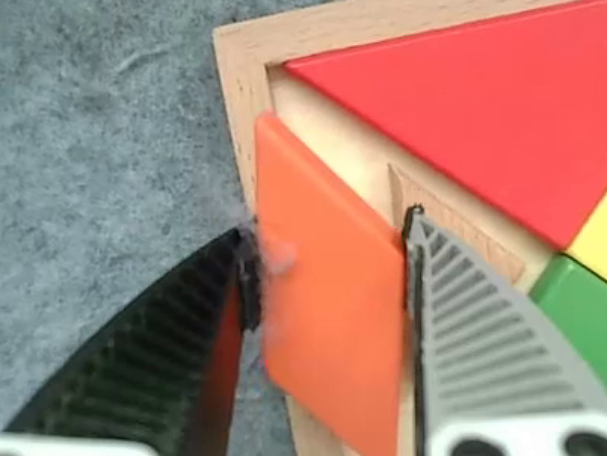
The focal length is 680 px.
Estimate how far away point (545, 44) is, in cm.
13.6
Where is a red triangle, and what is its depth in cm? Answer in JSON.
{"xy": [545, 110], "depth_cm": 13.7}
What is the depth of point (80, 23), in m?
0.147
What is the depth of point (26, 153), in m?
0.148
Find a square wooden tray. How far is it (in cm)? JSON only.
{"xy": [468, 3], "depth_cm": 13.7}
